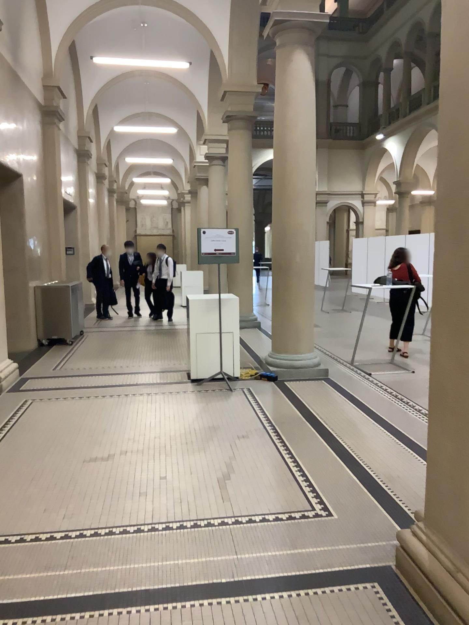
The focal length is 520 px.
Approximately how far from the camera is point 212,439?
426 centimetres

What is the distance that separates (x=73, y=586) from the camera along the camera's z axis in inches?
95.1

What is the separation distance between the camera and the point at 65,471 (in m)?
3.64

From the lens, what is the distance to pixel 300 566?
2.55 meters

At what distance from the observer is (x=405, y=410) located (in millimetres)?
4871

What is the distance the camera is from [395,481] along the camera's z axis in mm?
3459

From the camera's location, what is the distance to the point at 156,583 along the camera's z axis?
2.44 m

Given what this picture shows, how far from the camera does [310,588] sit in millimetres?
2406

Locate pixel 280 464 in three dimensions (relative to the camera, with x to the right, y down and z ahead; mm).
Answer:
(343, 1146, 3760)

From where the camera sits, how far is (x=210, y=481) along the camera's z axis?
3.48 meters

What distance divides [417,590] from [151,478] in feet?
6.02

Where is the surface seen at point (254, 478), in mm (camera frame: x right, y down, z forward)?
(139, 1173, 3523)

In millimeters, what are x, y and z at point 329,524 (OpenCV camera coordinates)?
(540, 1231, 2916)

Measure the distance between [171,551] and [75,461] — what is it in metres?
1.41

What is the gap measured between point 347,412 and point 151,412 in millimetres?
1844
